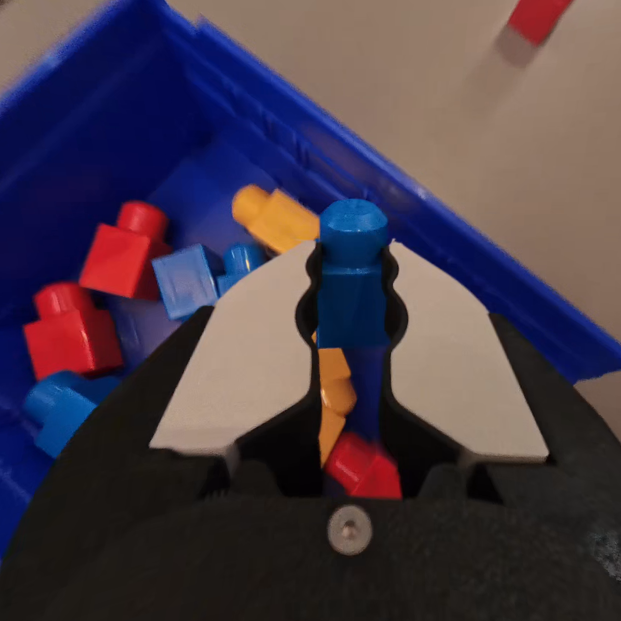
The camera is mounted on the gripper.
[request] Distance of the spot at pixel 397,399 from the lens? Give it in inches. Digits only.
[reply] 2.8
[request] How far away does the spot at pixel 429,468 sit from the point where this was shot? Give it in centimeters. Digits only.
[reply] 7.2
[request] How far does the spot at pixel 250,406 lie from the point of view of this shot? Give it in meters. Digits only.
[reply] 0.073
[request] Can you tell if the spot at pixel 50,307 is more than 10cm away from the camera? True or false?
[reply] True.
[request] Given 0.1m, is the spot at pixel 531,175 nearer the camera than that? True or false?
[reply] False.
